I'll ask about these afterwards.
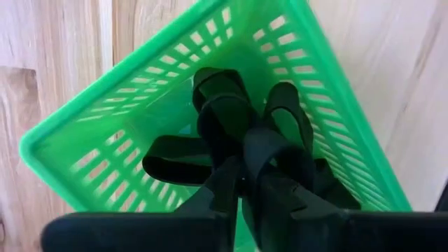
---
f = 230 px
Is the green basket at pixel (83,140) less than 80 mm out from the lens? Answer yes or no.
no

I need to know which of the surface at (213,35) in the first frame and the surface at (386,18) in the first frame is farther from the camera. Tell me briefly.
The more distant is the surface at (386,18) in the first frame.

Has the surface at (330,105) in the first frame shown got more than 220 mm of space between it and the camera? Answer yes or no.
no

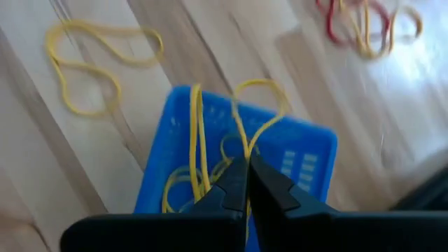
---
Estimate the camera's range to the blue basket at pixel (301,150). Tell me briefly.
That's 174 mm.

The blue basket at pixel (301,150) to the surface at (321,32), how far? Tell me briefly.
Roughly 122 mm.

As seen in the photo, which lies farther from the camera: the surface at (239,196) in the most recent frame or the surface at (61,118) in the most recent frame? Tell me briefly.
That's the surface at (61,118) in the most recent frame.

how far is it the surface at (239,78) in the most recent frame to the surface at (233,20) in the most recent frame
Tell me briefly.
The distance is about 52 mm.

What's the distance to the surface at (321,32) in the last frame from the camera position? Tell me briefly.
The camera is 218 mm from the surface at (321,32) in the last frame.

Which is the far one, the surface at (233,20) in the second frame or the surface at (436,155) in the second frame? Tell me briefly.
It would be the surface at (436,155) in the second frame.

